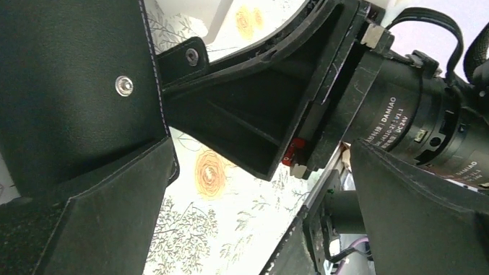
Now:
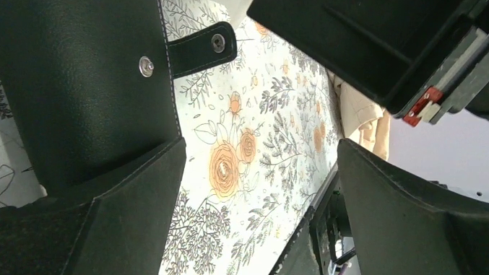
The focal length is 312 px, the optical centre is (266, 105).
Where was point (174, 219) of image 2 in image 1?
[160, 223]
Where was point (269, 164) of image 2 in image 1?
hidden
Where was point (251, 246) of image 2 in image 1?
[240, 246]
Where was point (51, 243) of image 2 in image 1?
on the gripper
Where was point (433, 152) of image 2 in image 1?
hidden
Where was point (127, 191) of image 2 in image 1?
on the gripper
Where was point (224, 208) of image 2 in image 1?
[211, 211]
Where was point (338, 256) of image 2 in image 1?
[334, 253]
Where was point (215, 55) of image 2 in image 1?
[191, 68]
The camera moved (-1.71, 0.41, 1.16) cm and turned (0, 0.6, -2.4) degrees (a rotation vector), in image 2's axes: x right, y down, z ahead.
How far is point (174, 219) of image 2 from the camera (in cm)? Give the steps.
Same point in image 1: (160, 223)
Lens distortion: small
Corrected for the turn = (160, 223) rotated by (0, -0.6, 2.4) degrees = (151, 219)
Disparity in x = 151 - 174 = -23 px
Pixels from centre = 151 - 266 = -115 px
Depth = (focal length * move right - pixels from centre * move ahead) / disparity = (312 * (-1.71) - (-115) * 1.16) / (-23) = (-533.52 - (-133.4)) / (-23) = -400.12 / (-23) = 17.4 cm
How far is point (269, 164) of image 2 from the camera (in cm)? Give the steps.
Same point in image 1: hidden, so can't triangulate
Depth ~ 29.7 cm
